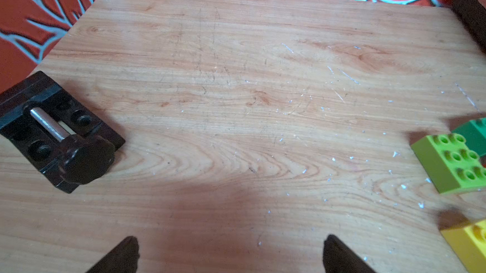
Distance between end-effector fingertips and the green brick at 445,169 (inches)? Answer in JSON.
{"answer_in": 7.9}
